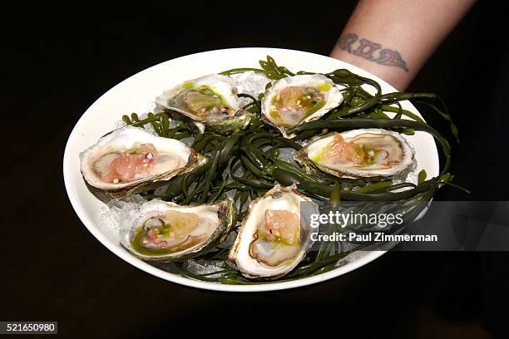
Estimate how far the white ceramic plate at (143, 101) lies from the shellfish platter at (250, 164) in the physical scene.
A: 16.1 centimetres B: 11.1 centimetres
B
Judging from the image, how far is the oyster shell at (135, 161) from the spot at pixel (169, 76)?
A: 2.6 centimetres B: 4.9 centimetres C: 9.5 centimetres D: 1.3 centimetres
C
Estimate the camera's range to the shellfish platter at (250, 164).
A: 213.4 centimetres B: 62.7 centimetres C: 115.7 centimetres
B
What's the depth to the white ceramic plate at (143, 101)?
A: 34.8 centimetres B: 17.7 centimetres C: 68.2 centimetres
C
Can you measure the spot at pixel (412, 135) to the spot at pixel (319, 165)?
A: 2.5 centimetres B: 8.2 centimetres C: 4.5 centimetres D: 15.0 centimetres
B
Report the depth value at the spot at pixel (412, 135).
A: 10.2 centimetres B: 65.1 centimetres C: 35.0 centimetres D: 18.9 centimetres
B
From where this photo was taken, how far away is the oyster shell at (135, 161)?
A: 42.0 centimetres B: 94.6 centimetres C: 28.0 centimetres D: 63.0 centimetres
D
Camera-to-spot at pixel (379, 140) range?
A: 64.2 centimetres B: 20.7 centimetres C: 36.4 centimetres
A
